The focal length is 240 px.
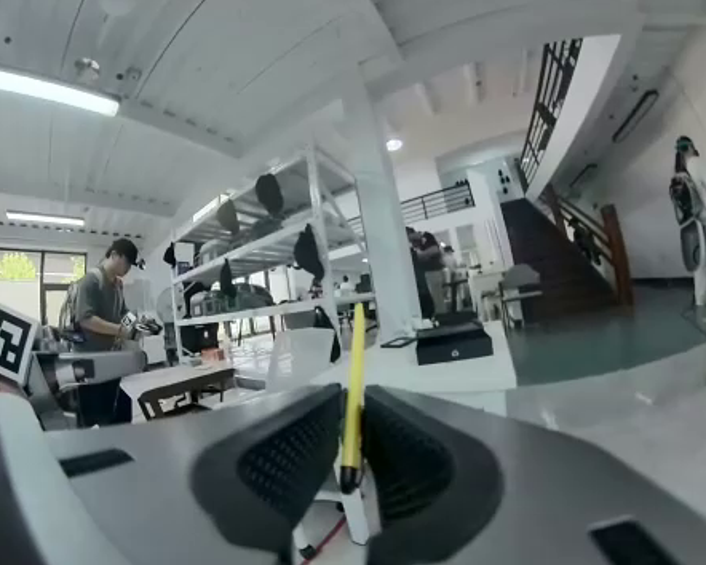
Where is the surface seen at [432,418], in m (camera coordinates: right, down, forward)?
(0.027, 0.047, 0.075)

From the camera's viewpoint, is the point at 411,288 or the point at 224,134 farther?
the point at 224,134

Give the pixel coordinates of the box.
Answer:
[454, 340]

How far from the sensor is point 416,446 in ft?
0.236

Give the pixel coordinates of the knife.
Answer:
(356, 375)

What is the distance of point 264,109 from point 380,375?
2.449 meters

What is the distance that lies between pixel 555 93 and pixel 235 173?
4907mm

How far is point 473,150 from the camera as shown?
5.337 metres

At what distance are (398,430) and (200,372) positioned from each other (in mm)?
1796

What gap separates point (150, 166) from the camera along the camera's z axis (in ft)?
7.258

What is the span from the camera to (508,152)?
4.941m

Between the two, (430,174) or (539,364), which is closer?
(539,364)

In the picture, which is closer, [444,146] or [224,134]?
[224,134]

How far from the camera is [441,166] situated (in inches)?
226.74

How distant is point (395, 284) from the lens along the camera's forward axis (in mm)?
1455

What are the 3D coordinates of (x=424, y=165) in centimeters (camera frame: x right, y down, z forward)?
(192.3, -316.6, 588.1)

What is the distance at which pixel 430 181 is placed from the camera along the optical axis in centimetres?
586.4

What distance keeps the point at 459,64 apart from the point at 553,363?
2.449 meters

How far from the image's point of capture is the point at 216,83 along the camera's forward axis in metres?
1.462

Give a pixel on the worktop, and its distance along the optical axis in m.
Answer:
[467,372], 0.583 m
